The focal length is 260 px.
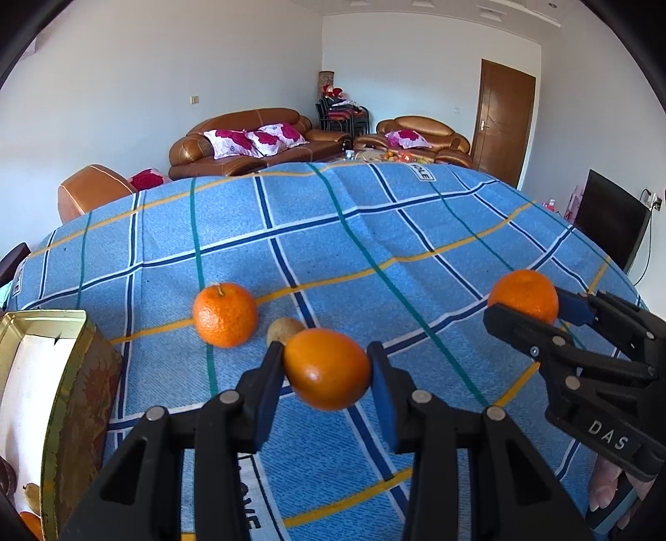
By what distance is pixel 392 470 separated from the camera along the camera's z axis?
105mm

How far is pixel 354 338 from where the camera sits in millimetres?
174

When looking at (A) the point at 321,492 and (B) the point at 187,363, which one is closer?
(A) the point at 321,492

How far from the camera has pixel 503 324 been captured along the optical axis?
0.107 metres

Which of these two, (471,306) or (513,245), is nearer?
(471,306)

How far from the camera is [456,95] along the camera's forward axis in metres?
2.603

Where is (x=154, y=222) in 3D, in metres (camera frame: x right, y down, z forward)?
(-0.187, -0.068, 0.227)

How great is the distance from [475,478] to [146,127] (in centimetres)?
273.1

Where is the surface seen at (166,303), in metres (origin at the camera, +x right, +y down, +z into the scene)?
(-0.138, 0.016, 0.188)

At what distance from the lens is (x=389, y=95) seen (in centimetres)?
303.8

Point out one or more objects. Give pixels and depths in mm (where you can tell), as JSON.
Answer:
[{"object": "small brownish fruit", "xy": [285, 329], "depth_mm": 156}, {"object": "loose orange", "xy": [225, 314], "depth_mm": 152}, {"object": "smooth orange", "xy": [329, 368], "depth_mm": 94}, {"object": "gold tin", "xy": [63, 395]}, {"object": "dark TV screen", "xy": [612, 221]}]

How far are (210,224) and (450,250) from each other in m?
0.257

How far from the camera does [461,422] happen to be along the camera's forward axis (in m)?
0.065

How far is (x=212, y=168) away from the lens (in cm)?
173.3

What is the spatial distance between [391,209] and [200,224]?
21.5 cm

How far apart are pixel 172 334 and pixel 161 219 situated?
0.137 meters

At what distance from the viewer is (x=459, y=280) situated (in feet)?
0.737

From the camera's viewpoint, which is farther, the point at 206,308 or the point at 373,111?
the point at 373,111
